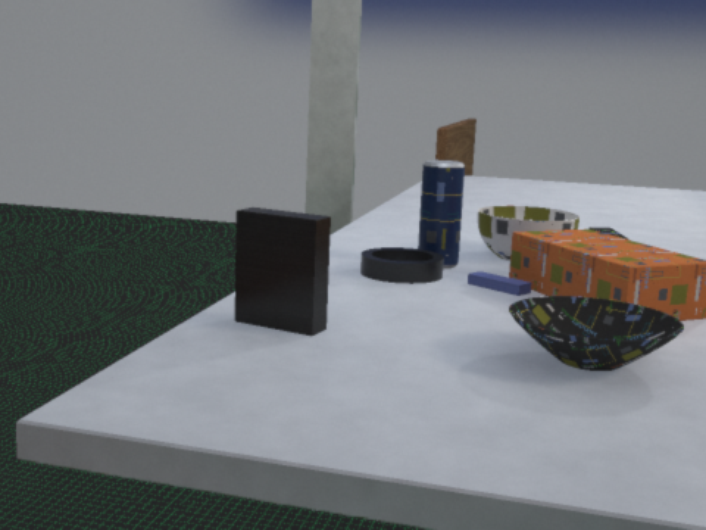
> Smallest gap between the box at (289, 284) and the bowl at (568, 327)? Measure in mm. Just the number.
168
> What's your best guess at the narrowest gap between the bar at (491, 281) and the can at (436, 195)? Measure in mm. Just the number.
69
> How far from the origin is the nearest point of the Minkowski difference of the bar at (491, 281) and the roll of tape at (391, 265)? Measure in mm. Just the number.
35
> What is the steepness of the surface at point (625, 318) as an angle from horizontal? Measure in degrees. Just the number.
43
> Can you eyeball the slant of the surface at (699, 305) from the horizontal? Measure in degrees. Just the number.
90
